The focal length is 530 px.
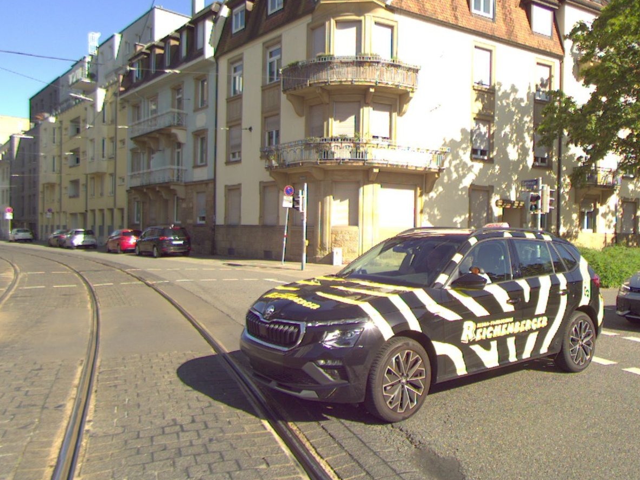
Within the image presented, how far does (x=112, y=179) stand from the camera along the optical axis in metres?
44.9

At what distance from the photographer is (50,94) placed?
225 feet

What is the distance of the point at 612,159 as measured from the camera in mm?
30390

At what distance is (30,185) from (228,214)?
4714 cm

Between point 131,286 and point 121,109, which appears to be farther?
point 121,109

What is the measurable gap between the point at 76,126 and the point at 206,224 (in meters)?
27.4

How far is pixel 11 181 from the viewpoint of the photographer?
72.9 meters

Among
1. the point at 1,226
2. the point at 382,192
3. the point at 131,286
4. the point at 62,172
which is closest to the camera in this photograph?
the point at 131,286

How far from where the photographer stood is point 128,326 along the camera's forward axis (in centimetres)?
791

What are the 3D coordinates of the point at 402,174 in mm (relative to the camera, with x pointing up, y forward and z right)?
(2872, 24048, 3764)

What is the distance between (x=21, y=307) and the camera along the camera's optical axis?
9.66 meters

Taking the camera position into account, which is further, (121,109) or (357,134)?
(121,109)

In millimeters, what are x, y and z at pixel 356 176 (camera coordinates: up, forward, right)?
(2728, 23615, 1626)

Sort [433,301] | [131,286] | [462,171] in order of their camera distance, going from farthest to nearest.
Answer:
[462,171], [131,286], [433,301]

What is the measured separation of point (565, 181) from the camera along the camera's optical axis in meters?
28.7

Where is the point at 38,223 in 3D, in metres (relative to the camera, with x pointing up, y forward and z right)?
(1.83, 65.31, -32.07)

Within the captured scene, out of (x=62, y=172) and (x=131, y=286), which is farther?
(x=62, y=172)

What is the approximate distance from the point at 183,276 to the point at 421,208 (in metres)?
12.8

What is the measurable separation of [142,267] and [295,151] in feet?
31.0

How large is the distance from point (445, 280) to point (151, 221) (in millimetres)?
36560

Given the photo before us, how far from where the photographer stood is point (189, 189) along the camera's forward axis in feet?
112

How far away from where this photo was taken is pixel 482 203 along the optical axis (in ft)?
86.7

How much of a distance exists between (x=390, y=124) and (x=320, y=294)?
797 inches
